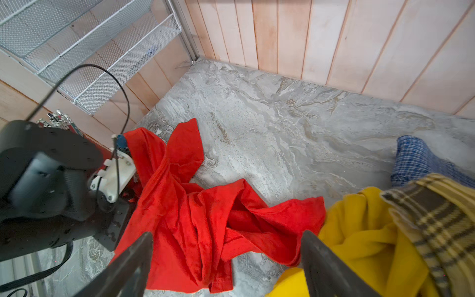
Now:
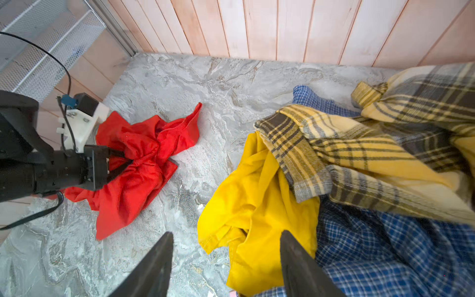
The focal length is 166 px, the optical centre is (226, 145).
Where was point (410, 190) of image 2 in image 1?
out of view
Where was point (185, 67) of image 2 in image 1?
[250, 82]
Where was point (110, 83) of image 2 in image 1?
[169, 84]
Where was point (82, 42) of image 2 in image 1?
[158, 43]
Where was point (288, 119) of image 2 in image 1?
[450, 206]
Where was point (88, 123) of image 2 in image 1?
moved
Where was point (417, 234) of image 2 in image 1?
out of view
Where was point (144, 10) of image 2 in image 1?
[220, 19]
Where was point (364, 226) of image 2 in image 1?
out of view
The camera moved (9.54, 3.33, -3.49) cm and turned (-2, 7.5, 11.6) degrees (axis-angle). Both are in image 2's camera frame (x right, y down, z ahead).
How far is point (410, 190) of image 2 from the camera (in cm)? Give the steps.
In image 1: out of view, so can't triangulate
Depth by eye: about 13.8 cm
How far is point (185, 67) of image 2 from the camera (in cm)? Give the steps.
In image 1: (250, 82)
Lens distortion: small, but non-square pixels can throw off triangulation
Depth by eye: about 51.1 cm
